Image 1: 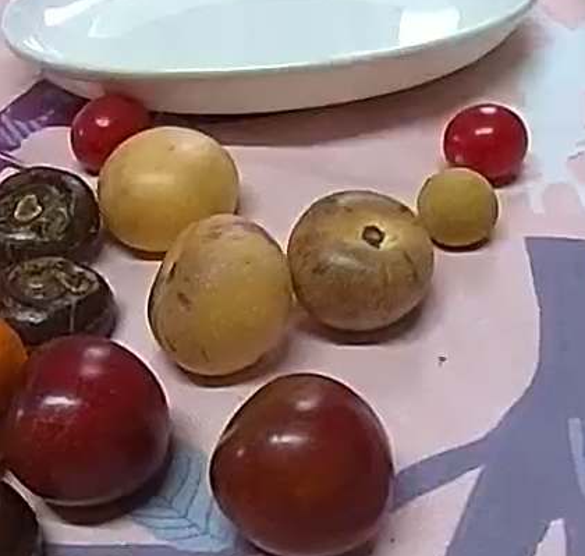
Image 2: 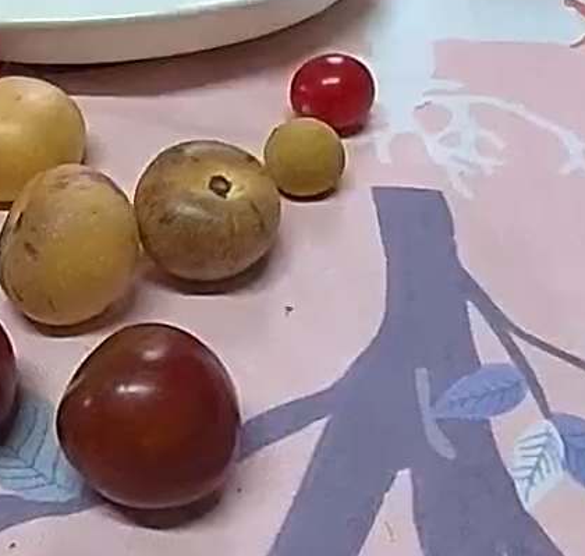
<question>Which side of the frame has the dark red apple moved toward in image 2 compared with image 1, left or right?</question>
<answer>Left</answer>
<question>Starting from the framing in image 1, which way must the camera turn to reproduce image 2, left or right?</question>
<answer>Right</answer>
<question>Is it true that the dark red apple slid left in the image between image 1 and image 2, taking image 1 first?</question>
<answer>Yes</answer>
